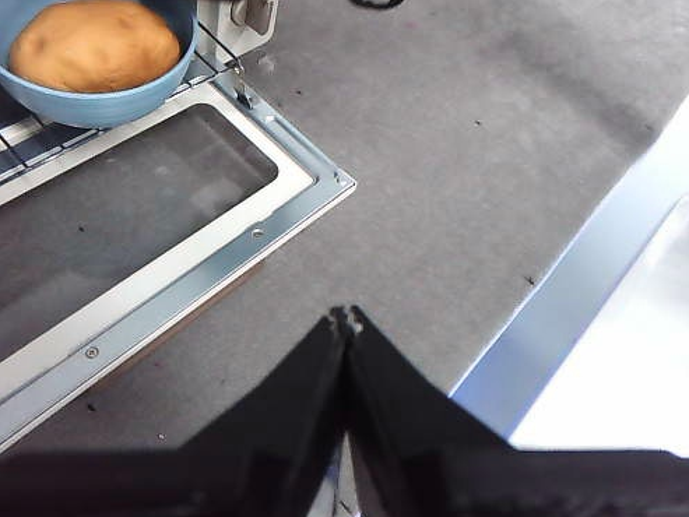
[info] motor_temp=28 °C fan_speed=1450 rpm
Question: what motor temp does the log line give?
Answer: 28 °C

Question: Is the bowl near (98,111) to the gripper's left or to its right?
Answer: Left

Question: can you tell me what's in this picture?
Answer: a robot gripper's view of a grey surface with an open glass-windowed oven door and, at the top left, a blue bowl holding a brownish-orange potato-like item on a wire rack.

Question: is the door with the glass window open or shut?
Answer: open

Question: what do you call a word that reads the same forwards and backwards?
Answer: a palindrome

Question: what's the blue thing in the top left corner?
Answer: a bowl

